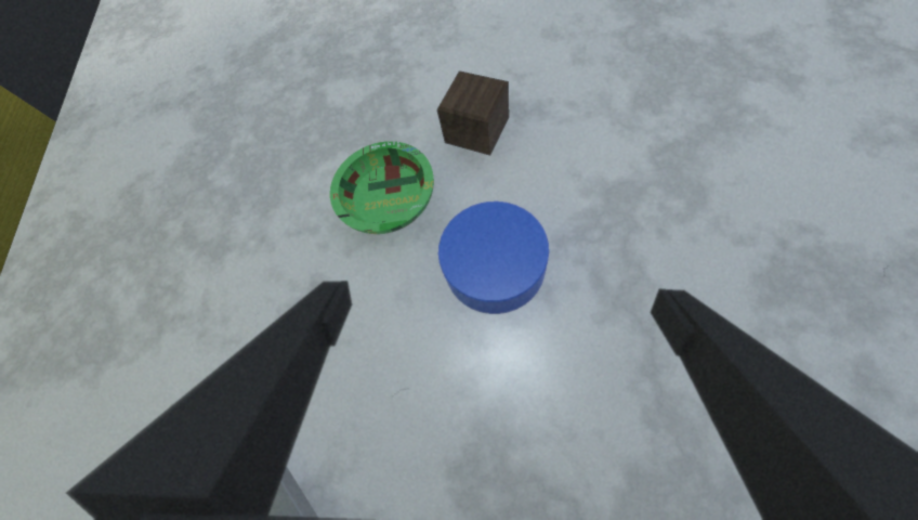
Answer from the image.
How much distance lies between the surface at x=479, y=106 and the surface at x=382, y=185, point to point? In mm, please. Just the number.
66
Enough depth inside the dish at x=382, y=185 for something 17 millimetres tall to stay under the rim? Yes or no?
No
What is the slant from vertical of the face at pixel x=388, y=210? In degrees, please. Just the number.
90
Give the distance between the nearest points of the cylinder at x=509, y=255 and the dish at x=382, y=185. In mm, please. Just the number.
19
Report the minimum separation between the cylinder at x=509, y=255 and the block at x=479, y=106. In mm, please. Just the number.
41
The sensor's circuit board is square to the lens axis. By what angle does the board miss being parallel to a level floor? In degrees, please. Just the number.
24
